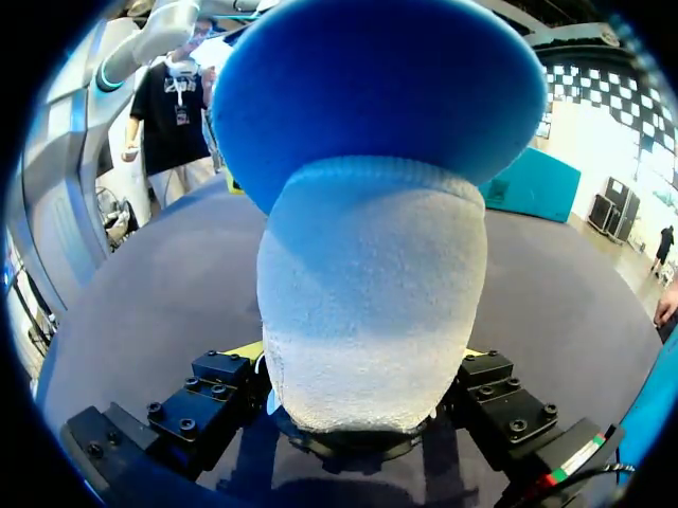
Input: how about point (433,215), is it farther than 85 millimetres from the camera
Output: No
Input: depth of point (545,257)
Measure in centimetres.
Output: 23.1 centimetres
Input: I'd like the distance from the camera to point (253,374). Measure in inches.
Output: 2.9 inches
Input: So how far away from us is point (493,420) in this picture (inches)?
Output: 1.7 inches
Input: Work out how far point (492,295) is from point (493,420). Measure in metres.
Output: 0.160 metres
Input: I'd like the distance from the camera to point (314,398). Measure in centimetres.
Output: 5.6 centimetres
